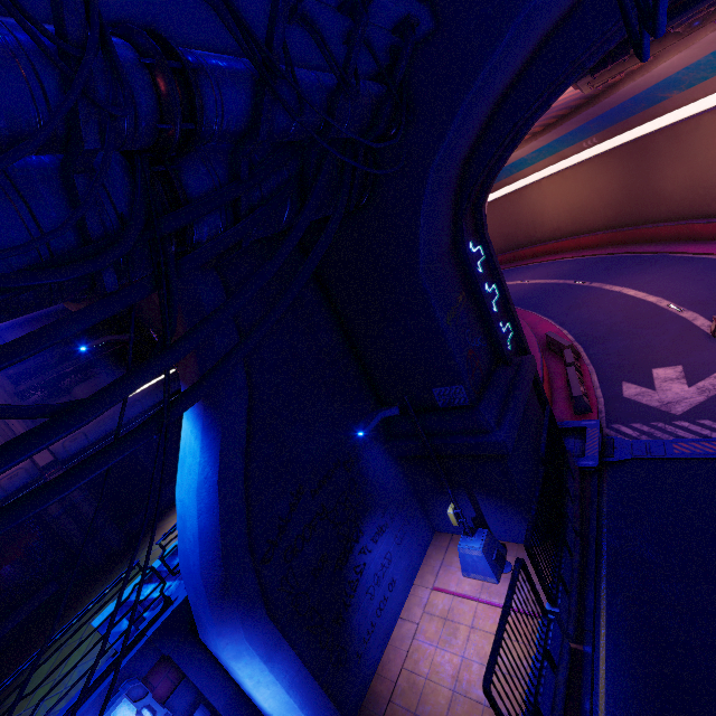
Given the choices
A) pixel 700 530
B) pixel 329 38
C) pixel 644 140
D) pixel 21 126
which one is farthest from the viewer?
pixel 644 140

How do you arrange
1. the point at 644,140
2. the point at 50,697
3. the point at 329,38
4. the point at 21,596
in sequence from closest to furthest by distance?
the point at 329,38 < the point at 50,697 < the point at 21,596 < the point at 644,140

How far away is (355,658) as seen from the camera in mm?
8672

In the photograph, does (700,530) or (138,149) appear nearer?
(138,149)

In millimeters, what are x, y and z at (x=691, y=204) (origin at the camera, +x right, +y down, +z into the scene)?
(22548, -10386, 24172)

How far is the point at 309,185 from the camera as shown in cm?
594

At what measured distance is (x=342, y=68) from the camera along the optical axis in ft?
15.8

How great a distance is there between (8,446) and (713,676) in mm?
11174

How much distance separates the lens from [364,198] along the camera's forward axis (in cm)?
810

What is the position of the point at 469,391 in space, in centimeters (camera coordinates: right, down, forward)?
(290, 86, 933)

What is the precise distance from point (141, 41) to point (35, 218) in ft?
5.98

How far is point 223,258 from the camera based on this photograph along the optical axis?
5.60 meters

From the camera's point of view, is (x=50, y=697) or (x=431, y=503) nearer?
(x=50, y=697)

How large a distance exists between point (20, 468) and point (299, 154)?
11.1m

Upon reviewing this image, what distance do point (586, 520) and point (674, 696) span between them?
13.0 feet

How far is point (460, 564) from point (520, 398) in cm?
502

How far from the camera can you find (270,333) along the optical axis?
28.0 feet

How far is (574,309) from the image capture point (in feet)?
77.6

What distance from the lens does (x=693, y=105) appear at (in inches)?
849

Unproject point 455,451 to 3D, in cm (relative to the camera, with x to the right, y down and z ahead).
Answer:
(262, 250, 959)

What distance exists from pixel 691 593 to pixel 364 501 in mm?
7491

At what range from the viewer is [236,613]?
6477 mm

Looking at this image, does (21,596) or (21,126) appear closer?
(21,126)
